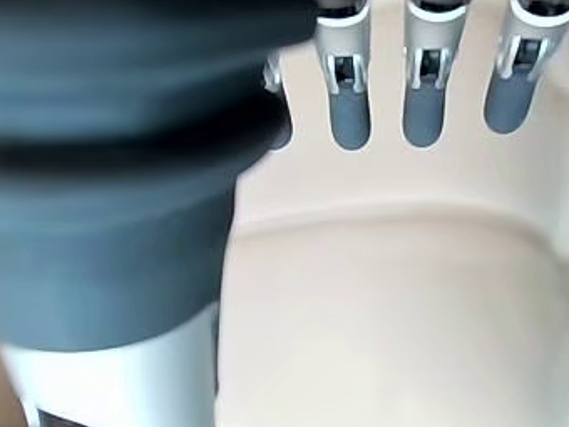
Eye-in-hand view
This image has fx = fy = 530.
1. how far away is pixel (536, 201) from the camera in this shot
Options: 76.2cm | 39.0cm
39.0cm
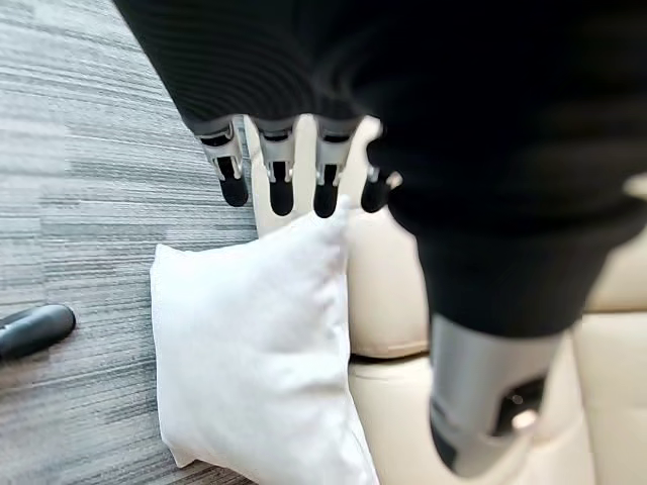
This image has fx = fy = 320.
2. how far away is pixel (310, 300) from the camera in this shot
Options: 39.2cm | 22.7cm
39.2cm
